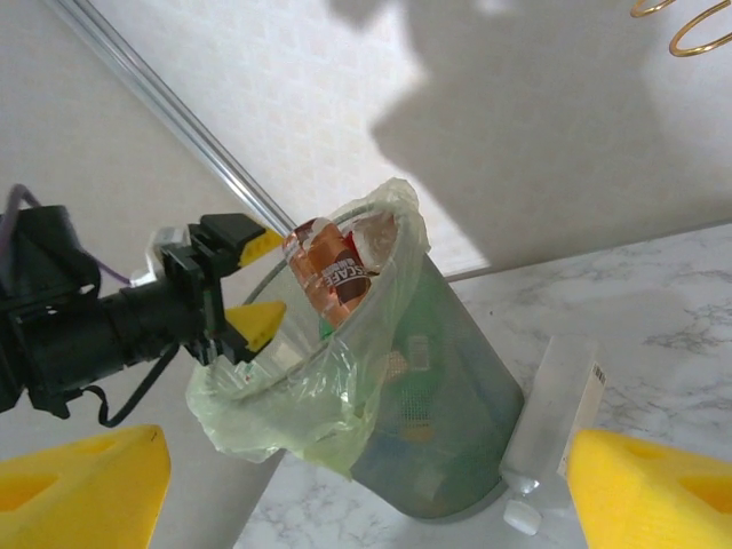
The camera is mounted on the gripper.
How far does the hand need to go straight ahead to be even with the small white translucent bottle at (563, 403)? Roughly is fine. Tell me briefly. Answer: 29 cm from the fingertips.
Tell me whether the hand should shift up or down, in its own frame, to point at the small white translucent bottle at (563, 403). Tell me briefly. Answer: The gripper should go down.
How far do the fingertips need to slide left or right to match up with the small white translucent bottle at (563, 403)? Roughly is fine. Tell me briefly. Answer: Approximately 19 cm to the right.
